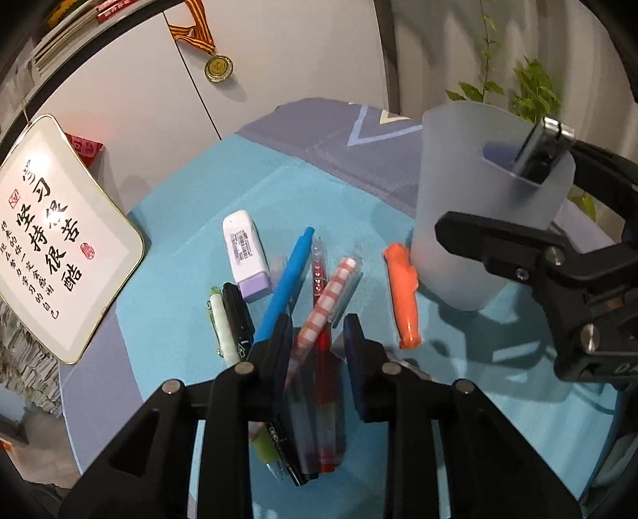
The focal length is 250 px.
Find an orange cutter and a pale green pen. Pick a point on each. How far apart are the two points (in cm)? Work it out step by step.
Orange cutter: pixel (403, 295), depth ≈ 13.3 cm
Pale green pen: pixel (221, 327), depth ≈ 14.4 cm
Difference across the image ≈ 11.2 cm
Depth difference = 14.4 − 13.3 = 1.1 cm
Distance = √(difference across the image² + depth difference²) = √(11.2² + 1.1²) = 11.3 cm
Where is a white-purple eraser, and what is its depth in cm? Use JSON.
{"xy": [247, 255], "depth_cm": 16.4}
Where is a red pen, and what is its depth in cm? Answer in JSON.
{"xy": [325, 359], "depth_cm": 12.2}
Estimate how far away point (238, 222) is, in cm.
18.2
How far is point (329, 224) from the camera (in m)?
0.185
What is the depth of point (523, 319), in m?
0.110
